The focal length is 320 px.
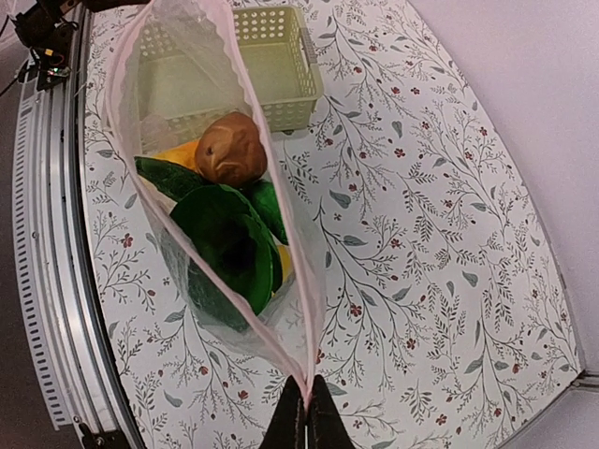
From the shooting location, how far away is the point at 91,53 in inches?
18.67

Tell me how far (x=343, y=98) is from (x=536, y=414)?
628 millimetres

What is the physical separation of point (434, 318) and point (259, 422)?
10.52 inches

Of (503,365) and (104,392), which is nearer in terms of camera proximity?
(104,392)

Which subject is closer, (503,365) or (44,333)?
(44,333)

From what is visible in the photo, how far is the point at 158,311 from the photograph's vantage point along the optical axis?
0.366 meters

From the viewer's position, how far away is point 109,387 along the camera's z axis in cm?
32.7

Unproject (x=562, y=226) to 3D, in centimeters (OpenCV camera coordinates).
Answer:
(46.5, 0.7, 43.4)

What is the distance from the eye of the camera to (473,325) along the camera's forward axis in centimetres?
39.9

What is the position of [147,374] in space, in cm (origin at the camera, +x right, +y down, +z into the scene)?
(-19.4, 19.3, 34.1)

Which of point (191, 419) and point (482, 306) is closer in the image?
point (191, 419)

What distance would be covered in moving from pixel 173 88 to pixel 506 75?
575 mm

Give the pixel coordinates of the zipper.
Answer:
[308, 379]

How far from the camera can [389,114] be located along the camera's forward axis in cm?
48.4

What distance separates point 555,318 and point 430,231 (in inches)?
11.77

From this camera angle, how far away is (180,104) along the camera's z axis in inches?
17.15

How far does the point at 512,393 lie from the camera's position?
372 mm

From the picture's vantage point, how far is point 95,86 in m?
0.452
